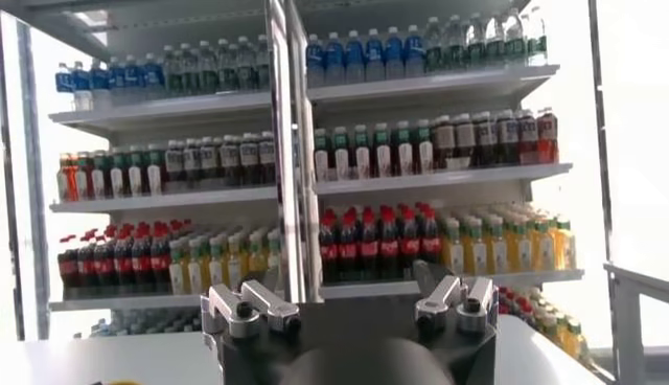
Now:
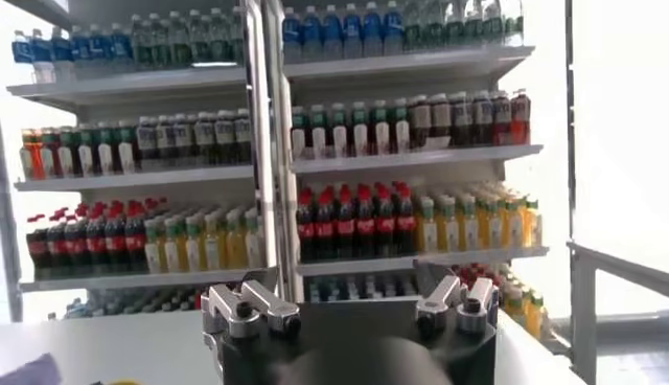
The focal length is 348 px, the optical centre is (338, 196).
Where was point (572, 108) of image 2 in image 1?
[603, 128]
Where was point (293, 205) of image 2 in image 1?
[315, 227]
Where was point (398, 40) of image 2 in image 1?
[420, 62]
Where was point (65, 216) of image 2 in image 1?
[95, 236]
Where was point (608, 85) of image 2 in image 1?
[639, 103]
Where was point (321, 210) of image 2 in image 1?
[344, 232]
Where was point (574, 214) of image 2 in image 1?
[611, 236]
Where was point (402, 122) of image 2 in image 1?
[426, 143]
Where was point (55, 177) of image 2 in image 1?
[88, 199]
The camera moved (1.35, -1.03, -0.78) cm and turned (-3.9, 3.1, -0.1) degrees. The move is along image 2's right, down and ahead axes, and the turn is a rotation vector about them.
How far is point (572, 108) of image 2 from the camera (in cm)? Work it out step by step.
Match in image 1: (603, 128)
Lens distortion: small
Corrected for the turn = (603, 128) rotated by (3.9, -3.1, 0.1) degrees = (578, 107)
Disparity in x = 578 - 572 = 6 px, too small to triangulate
Depth ~ 105.8 cm
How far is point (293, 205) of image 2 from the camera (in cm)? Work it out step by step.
Match in image 1: (315, 227)
Lens distortion: small
Corrected for the turn = (315, 227) rotated by (3.9, -3.1, 0.1) degrees = (296, 203)
Disparity in x = 296 - 293 = 3 px, too small to triangulate
Depth ~ 123.0 cm
